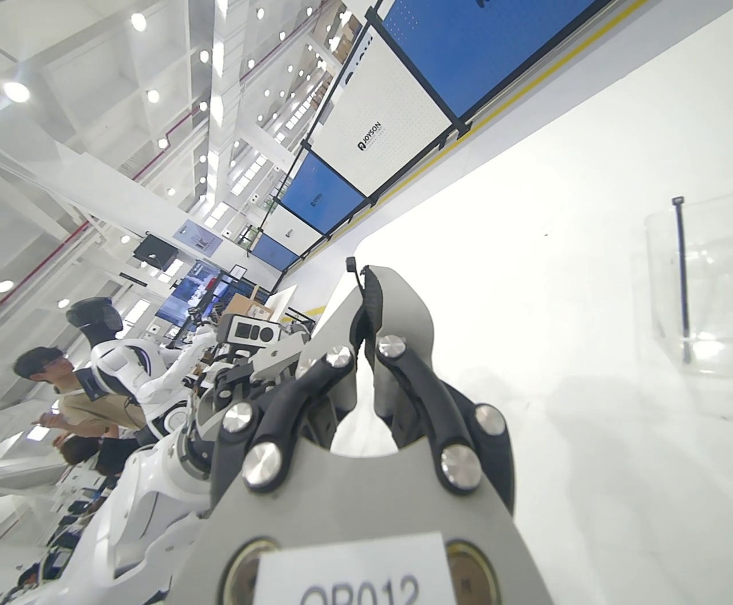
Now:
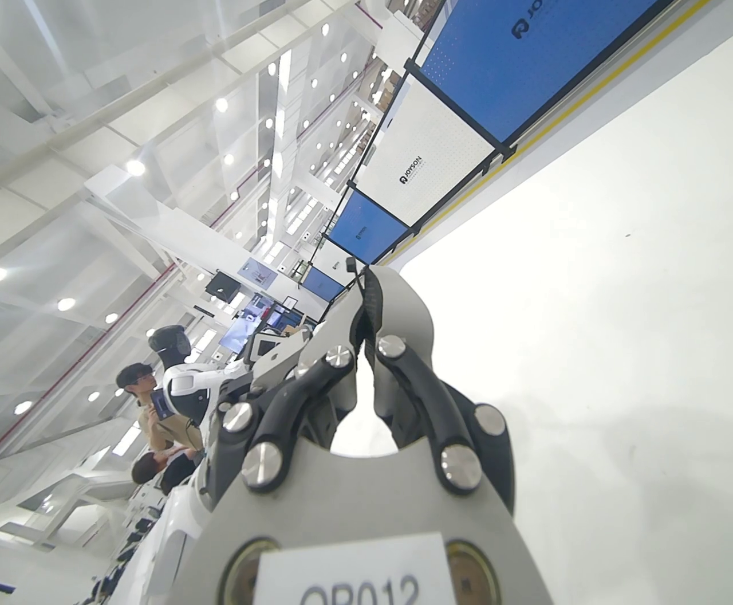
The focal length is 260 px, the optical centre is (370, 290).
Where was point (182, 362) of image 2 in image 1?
[112, 338]
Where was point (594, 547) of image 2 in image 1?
hidden
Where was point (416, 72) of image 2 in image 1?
[378, 25]
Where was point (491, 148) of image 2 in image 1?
[448, 122]
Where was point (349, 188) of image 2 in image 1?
[303, 149]
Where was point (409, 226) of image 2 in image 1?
[366, 196]
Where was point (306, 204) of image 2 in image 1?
[254, 161]
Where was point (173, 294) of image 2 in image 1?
[90, 259]
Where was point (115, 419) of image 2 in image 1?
[26, 402]
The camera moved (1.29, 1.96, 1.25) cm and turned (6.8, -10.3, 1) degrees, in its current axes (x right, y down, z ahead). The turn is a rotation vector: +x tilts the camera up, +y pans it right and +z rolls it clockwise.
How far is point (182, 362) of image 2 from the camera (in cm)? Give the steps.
In image 1: (112, 338)
Lens distortion: too large to triangulate
Depth ≈ 161.2 cm
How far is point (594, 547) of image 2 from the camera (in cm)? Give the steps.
In image 1: hidden, so can't triangulate
Depth ≈ 14.2 cm
